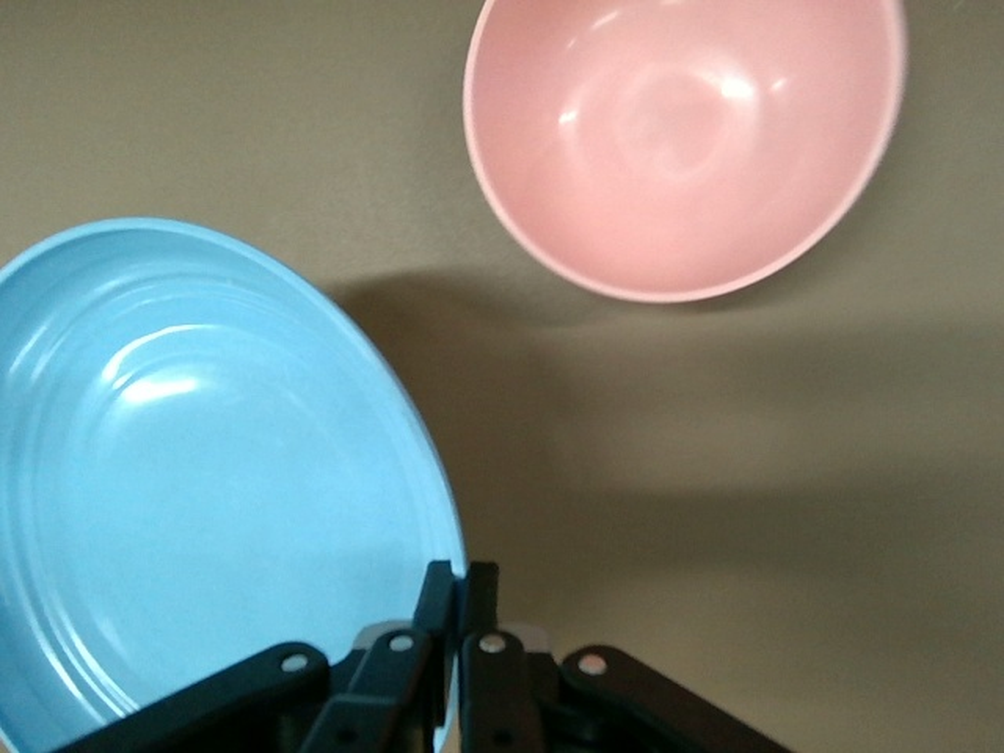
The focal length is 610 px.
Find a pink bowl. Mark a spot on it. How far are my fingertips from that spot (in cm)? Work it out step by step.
Where the fingertips would meet: at (466, 600), depth ~ 16.4 cm
Pink bowl: at (684, 132), depth ~ 23.2 cm
Ahead = object depth - fingertip depth = 23.2 - 16.4 = 6.8 cm
Right of the fingertips ~ 7.9 cm
Down from the fingertips ~ -15.4 cm
Total distance = sqrt(ahead**2 + right**2 + down**2) = sqrt(6.8**2 + 7.9**2 + (-15.4)**2) = 18.6 cm
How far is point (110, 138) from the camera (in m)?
0.29
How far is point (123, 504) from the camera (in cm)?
18.2
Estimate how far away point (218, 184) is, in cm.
28.5
